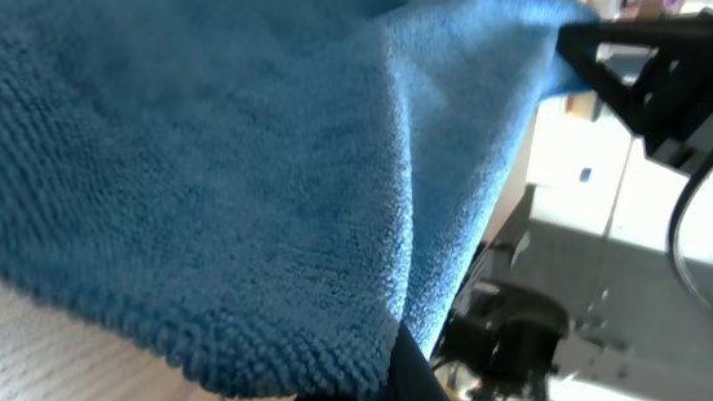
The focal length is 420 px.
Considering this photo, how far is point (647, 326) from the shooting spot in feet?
11.054

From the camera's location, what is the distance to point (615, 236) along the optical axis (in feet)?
11.102

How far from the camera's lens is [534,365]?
47.4cm

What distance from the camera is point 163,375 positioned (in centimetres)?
22.5

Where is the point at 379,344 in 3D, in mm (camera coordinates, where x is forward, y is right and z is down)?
(80, 4, 27)

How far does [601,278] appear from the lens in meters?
3.479

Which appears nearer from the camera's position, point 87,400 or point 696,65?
point 87,400

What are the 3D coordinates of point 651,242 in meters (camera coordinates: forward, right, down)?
(3.275, 2.368, 0.337)

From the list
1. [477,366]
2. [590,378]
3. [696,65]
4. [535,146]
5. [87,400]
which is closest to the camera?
[87,400]

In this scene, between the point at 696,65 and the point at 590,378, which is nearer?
the point at 696,65

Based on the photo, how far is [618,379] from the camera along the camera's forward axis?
0.433 m

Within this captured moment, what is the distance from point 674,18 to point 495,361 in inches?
15.69

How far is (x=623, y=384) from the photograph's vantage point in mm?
429

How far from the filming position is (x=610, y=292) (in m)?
3.461

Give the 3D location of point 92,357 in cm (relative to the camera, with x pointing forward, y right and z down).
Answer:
(18.9, -11.7, 6.9)

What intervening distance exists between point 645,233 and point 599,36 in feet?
12.354

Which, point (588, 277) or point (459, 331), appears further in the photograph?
point (588, 277)

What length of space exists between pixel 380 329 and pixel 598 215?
3.893 meters

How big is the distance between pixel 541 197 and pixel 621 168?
64.9 cm

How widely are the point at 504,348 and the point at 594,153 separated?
3.393 metres

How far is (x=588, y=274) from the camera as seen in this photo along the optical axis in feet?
11.549

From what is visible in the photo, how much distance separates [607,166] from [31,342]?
150.97 inches

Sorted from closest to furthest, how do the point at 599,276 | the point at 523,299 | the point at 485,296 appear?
the point at 523,299 < the point at 485,296 < the point at 599,276
